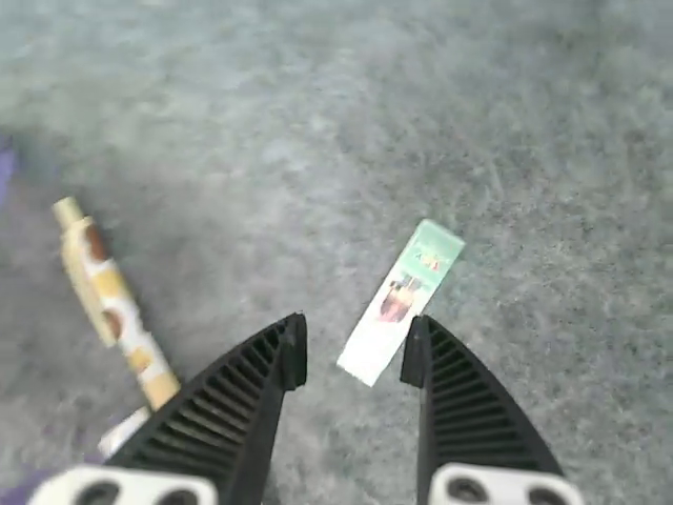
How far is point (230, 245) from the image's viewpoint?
0.614 ft

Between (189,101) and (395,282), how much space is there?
107 millimetres

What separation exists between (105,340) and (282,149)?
105 mm

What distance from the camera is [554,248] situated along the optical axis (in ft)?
0.561

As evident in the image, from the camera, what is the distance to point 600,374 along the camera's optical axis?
171 mm

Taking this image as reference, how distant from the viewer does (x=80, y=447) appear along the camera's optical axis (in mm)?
200

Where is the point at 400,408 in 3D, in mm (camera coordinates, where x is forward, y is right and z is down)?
(182, 20, 60)

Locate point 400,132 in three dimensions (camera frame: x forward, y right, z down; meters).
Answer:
(0.176, 0.020, -0.045)

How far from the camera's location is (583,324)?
6.74 inches

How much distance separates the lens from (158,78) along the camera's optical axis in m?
0.188

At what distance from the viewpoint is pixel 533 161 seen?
17.1 cm

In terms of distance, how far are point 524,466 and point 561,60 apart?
0.144 meters

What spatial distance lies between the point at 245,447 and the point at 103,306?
0.129 metres

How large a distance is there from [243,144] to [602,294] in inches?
5.66

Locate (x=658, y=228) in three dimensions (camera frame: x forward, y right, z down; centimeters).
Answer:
(16.6, 10.9, -0.8)

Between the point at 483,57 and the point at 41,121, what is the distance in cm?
17.7

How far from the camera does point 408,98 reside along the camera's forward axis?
0.176 metres

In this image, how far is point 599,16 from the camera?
0.544 ft
